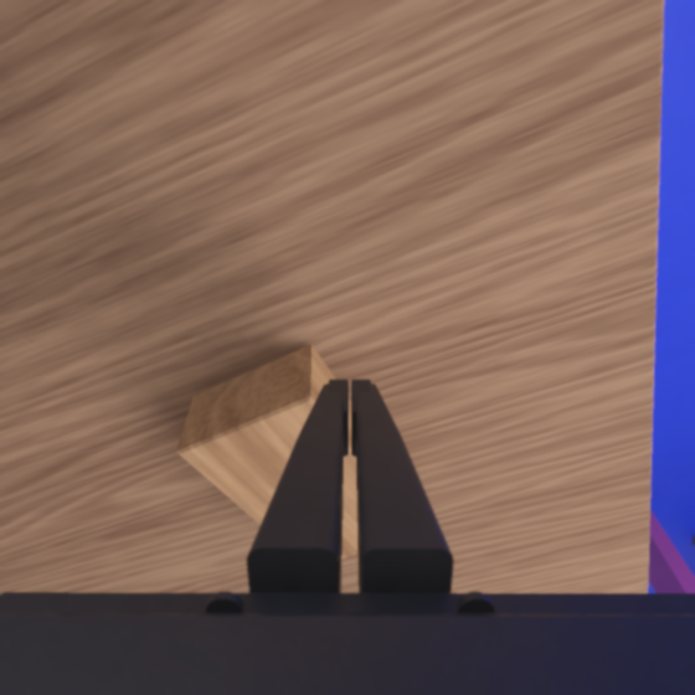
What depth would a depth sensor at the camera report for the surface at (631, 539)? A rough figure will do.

In this image, the depth of the surface at (631, 539) is roughly 31 centimetres.

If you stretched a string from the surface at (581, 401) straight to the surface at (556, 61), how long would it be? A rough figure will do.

The Euclidean distance from the surface at (581, 401) to the surface at (556, 61) measures 15 centimetres.

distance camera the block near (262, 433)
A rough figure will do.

From the look of it, the block near (262, 433) is 18 centimetres from the camera.

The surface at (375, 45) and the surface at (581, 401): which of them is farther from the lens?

Measured from the camera, the farther of the surface at (375, 45) and the surface at (581, 401) is the surface at (581, 401).

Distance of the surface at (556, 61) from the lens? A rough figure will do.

The surface at (556, 61) appears at a camera distance of 14 centimetres.

